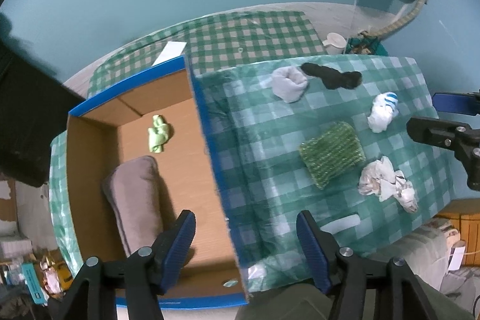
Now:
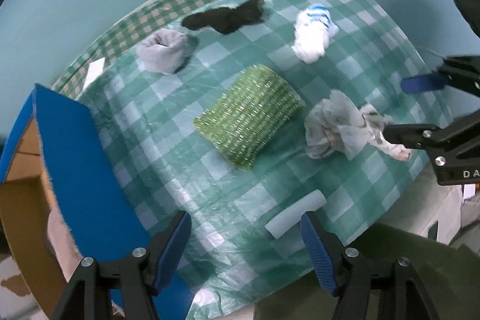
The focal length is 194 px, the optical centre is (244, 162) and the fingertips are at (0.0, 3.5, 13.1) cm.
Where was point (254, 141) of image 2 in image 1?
[331, 171]
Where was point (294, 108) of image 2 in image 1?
[359, 159]
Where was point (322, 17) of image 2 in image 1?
[393, 104]
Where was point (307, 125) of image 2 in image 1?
[362, 172]
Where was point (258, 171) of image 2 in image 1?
[326, 191]
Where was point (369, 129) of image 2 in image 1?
[396, 186]
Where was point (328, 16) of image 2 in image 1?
[396, 103]
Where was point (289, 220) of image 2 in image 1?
[334, 229]
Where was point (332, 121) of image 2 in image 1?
[378, 175]
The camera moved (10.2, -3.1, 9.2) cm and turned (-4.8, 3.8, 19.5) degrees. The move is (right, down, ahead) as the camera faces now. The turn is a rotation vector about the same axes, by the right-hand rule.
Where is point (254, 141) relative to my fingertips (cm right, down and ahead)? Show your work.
Match in image 1: (331, 171)
Lens distortion: too large to triangulate
Depth ≈ 20.0 cm
Right of the camera = (x - centre x) * depth / focal length = (254 - 244) * 20.0 / 194 = 1.0 cm
Down from the camera = (y - centre y) * depth / focal length = (141 - 162) * 20.0 / 194 = -2.2 cm
Offset = (right, down, depth) - fingertips = (1.0, -2.2, 20.0) - (0.0, 3.5, 13.1) = (1.0, -5.7, 6.9) cm
If I closed now, would that point be between the fingertips? no
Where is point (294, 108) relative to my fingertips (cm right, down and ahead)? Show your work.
Match in image 1: (359, 159)
Lens distortion: too large to triangulate
Depth ≈ 20.0 cm
Right of the camera ≈ 5.4 cm
Down from the camera ≈ -5.8 cm
Offset = (right, down, depth) - fingertips = (5.4, -5.8, 20.0) - (0.0, 3.5, 13.1) = (5.4, -9.3, 6.9) cm
If I closed now, would that point be between the fingertips? no
